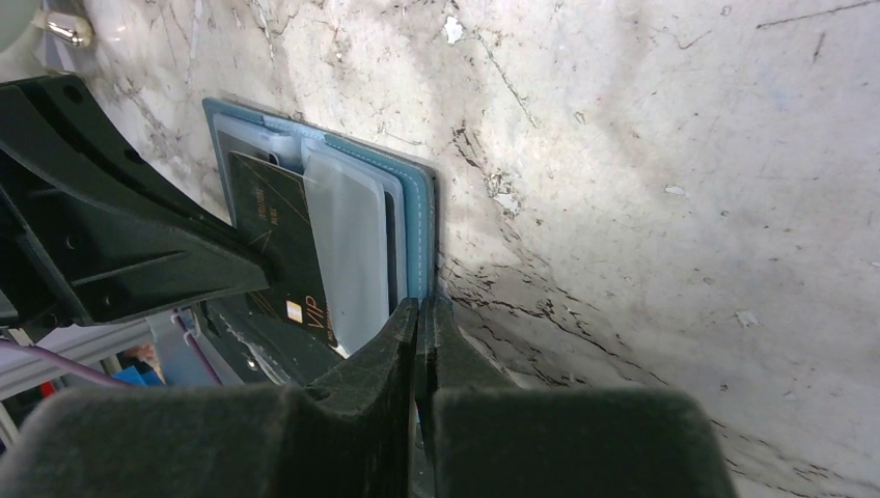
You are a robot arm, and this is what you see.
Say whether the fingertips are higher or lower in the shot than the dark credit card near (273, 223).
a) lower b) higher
a

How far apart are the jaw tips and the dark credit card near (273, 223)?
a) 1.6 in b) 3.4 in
b

